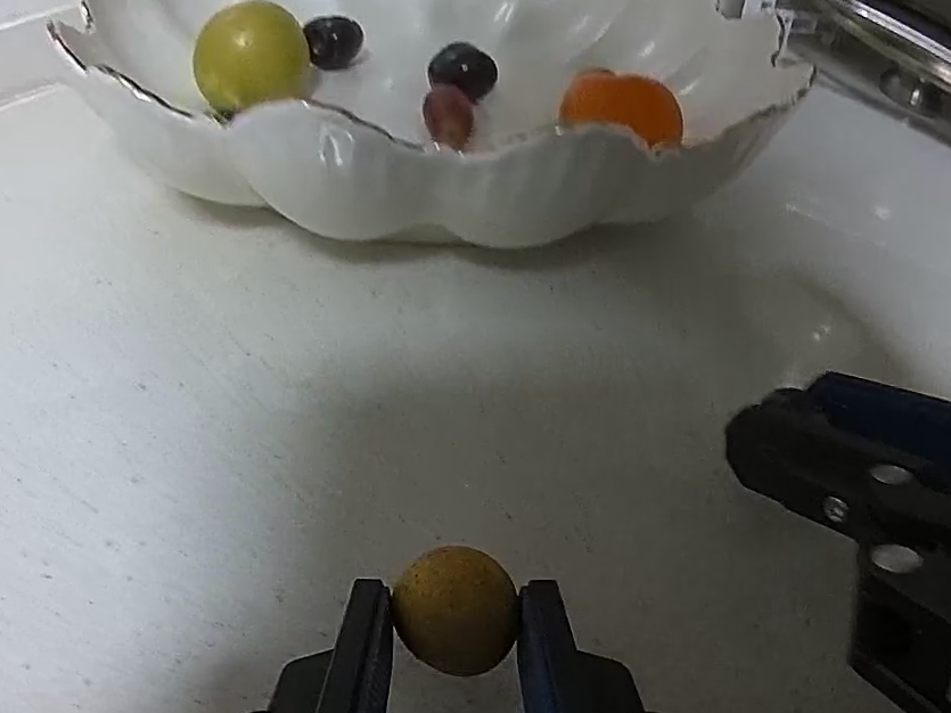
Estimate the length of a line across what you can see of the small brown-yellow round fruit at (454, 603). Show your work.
Real span ≈ 2.2 cm
Edges: (454, 545), (454, 675)
Span in the image = 675 - 545 = 130 px
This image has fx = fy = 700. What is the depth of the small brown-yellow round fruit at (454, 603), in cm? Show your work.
Depth = focal length × real span / span in the image = 700 × 2.2 / 130 = 11.8 cm
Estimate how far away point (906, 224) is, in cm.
27.9
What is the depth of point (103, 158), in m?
0.251
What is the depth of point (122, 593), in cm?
14.0
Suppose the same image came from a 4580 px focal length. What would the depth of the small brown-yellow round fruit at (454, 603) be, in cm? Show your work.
Depth = focal length × real span / span in the image = 4580 × 2.2 / 130 = 77.5 cm
